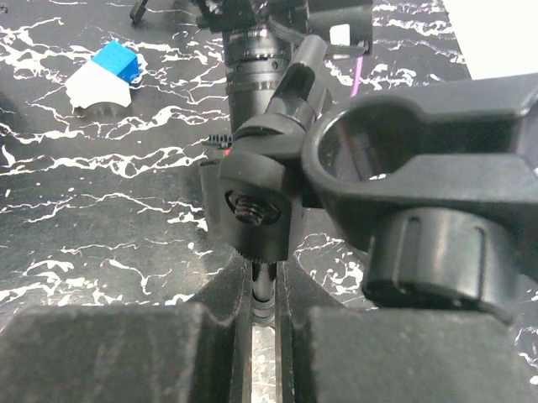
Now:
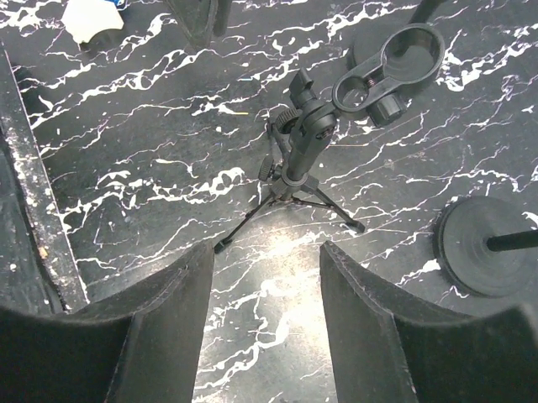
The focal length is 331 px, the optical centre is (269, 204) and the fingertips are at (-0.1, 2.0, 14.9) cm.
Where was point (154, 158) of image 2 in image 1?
[108, 257]
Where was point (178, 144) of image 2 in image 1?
[141, 250]
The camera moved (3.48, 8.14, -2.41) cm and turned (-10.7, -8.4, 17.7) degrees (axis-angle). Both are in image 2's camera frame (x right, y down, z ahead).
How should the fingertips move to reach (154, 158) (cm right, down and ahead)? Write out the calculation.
Same point in image 1: (108, 257)
Lens distortion: small
Without the rotation = (108, 257) rotated by (10.7, 8.4, -17.7) degrees = (179, 230)
Shift in y = 230 - 158 = 72 px
Pixels from centre = 230 - 204 = 26 px
Depth = (focal length × move down - pixels from centre × move ahead) / shift = (331 × 8.14 - 26 × (-2.41)) / 72 = (2694.34 - (-62.66)) / 72 = 2757 / 72 = 38.3 cm
Right of the camera ≈ -13.4 cm
Down from the camera ≈ -5.4 cm
From the fingertips = (right, down, depth) - fingertips = (-13.4, -5.4, 38.3) - (-0.1, 2.0, 14.9) = (-13.3, -7.4, 23.4) cm
Is that point where the fingertips would close? no
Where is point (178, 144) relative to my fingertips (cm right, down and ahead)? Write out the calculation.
Same point in image 1: (141, 250)
Lens distortion: small
Without the rotation = (141, 250) rotated by (10.7, 8.4, -17.7) degrees = (205, 215)
Shift in y = 215 - 144 = 71 px
Pixels from centre = 215 - 204 = 11 px
Depth = (focal length × move down - pixels from centre × move ahead) / shift = (331 × 8.14 - 11 × (-2.41)) / 71 = (2694.34 - (-26.51)) / 71 = 2720.85 / 71 = 38.3 cm
Right of the camera = (x - centre x) × depth / focal length = (178 - 269) × 38.3 / 331 = -10.5 cm
Down from the camera = (y - centre y) × depth / focal length = (144 - 204) × 38.3 / 331 = -6.9 cm
From the fingertips = (right, down, depth) - fingertips = (-10.5, -6.9, 38.3) - (-0.1, 2.0, 14.9) = (-10.4, -8.9, 23.4) cm
Is that point where the fingertips would close? no
